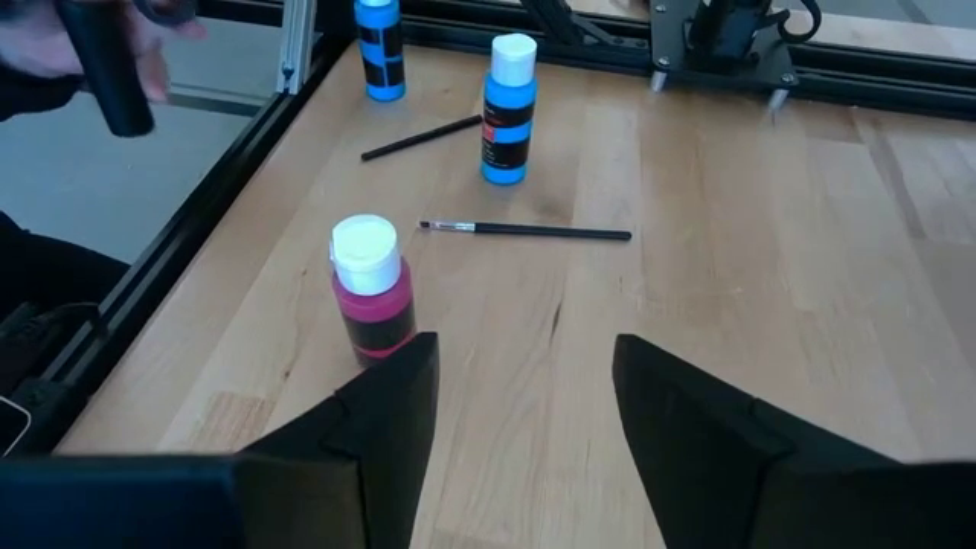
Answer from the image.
1. What about the pink bottle seen at x=371, y=290, within 26 centimeters of the jaw tips? (yes/no)
Yes
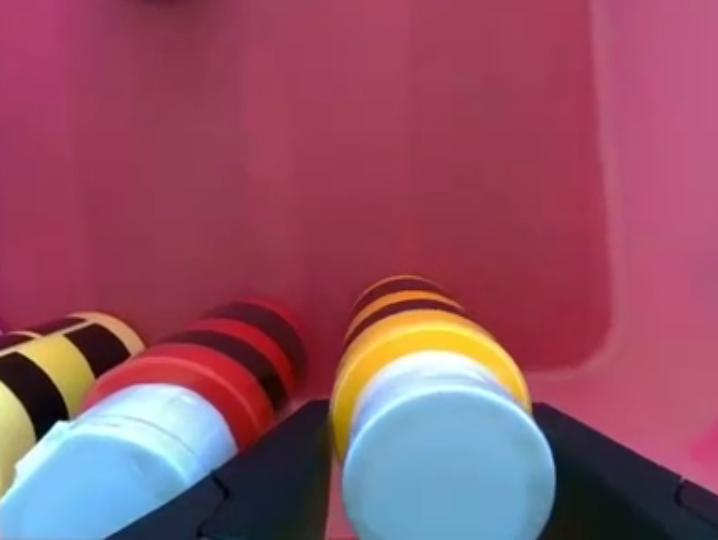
2. What about the pink-red tray seen at x=661, y=224, within 22 centimeters of the jaw tips? (yes/no)
Yes
